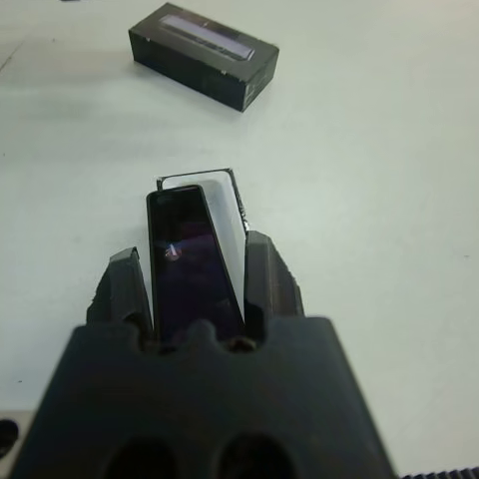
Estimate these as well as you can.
Wider than 2 cm? I mean the box located at (221,62).
=> yes
Please tell me how long the box located at (221,62) is. (in centimeters) Just the number.
=> 11.8
Work out how far the box located at (221,62) is from the camera's viewpoint. (in centimeters) Just the number.
=> 22.3
